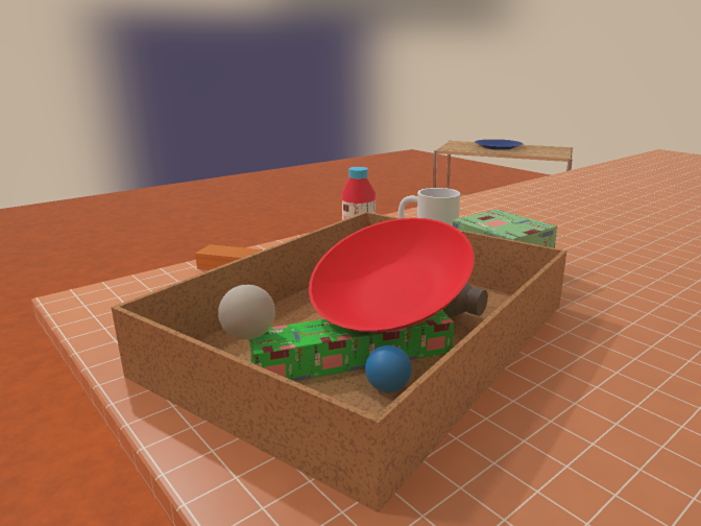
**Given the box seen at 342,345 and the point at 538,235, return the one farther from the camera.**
The point at 538,235.

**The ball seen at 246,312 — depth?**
About 50.4 cm from the camera.

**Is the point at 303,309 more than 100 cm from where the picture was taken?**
No.

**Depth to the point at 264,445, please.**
44.0 cm.

